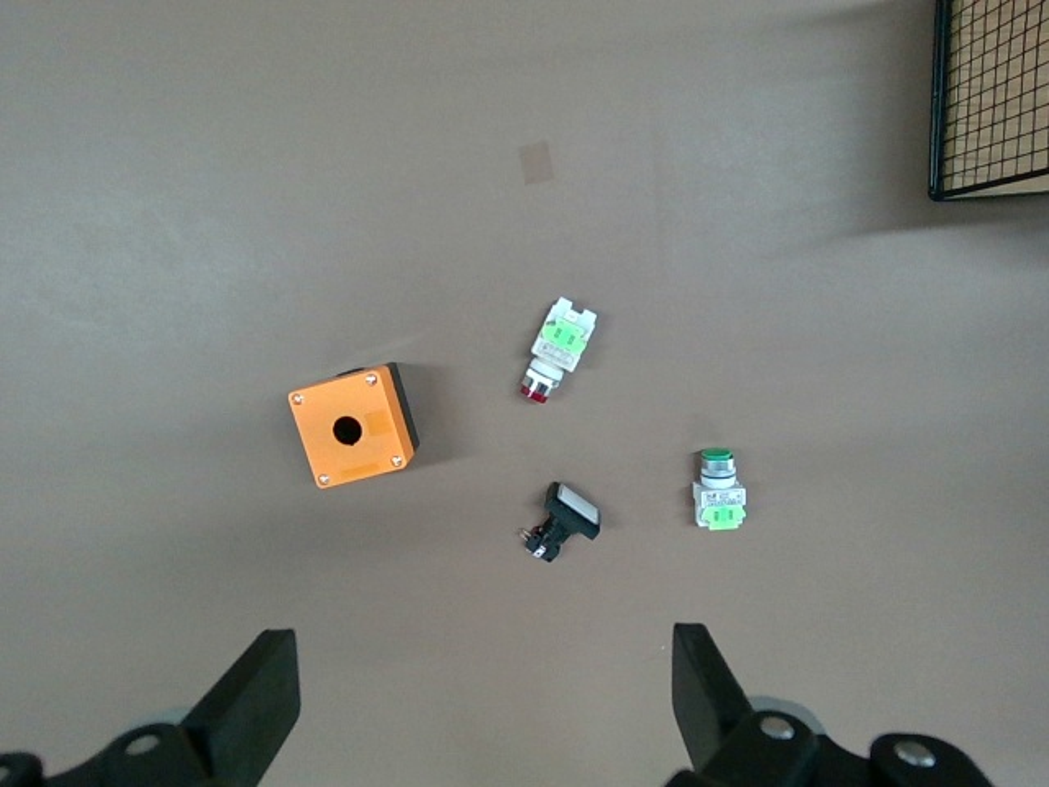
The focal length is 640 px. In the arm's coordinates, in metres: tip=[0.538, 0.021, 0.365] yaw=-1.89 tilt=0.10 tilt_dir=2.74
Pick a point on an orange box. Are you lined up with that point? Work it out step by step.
Orange box: at (354, 425)
Spot straight below the gripper: (520, 393)
Offset right in the picture ~ -0.124 m
Offset up in the picture ~ -0.013 m
Picture right, in the arm's axes = (cos(yaw), sin(yaw)) = (cos(-1.89), sin(-1.89)) = (-0.314, -0.949)
Picture up, in the arm's axes = (-sin(yaw), cos(yaw)) = (0.949, -0.314)
Move = offset right * picture right + offset up * picture up = -0.124 * (-0.314, -0.949) + (-0.013) * (0.949, -0.314) = (0.027, 0.122) m
New position = tip + move = (0.538, 0.021) + (0.027, 0.122) = (0.565, 0.143) m
Distance to move = sqrt(0.027**2 + 0.122**2) = 0.125 m
Lined up (within 0.02 m)? 0.125 >= 0.02, so no
